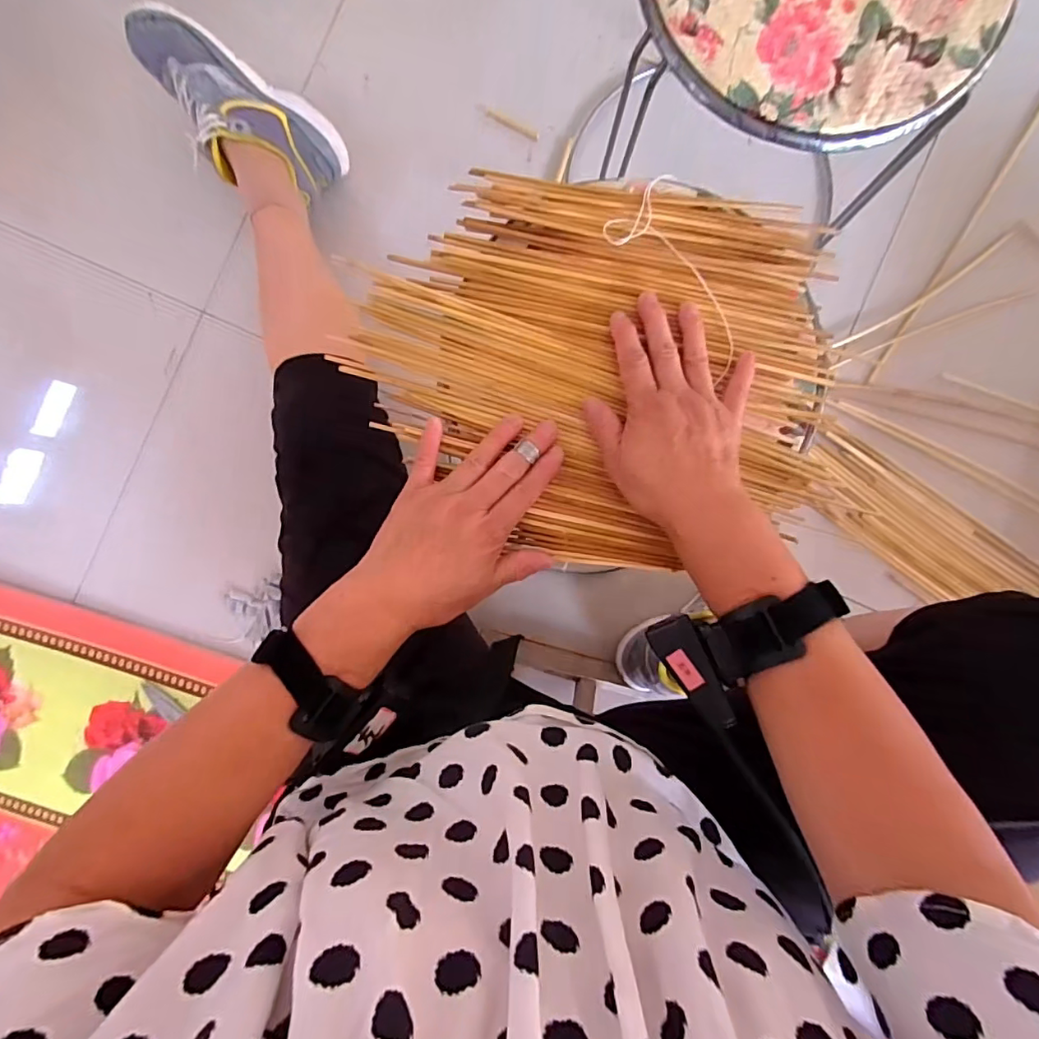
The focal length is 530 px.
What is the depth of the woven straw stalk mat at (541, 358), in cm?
38.7
